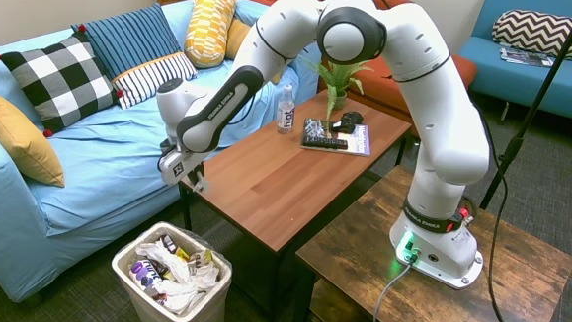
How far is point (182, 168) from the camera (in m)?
1.040
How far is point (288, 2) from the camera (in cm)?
75.6
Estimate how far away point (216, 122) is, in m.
0.858
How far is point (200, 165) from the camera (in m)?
1.106
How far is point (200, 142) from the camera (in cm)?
87.6
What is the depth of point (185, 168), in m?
1.049
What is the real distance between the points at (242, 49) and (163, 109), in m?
0.257
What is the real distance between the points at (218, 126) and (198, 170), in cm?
28.3
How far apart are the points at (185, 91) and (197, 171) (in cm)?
26.5
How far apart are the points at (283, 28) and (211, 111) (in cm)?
22.9
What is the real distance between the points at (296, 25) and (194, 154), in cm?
47.4
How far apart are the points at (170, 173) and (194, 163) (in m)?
0.084
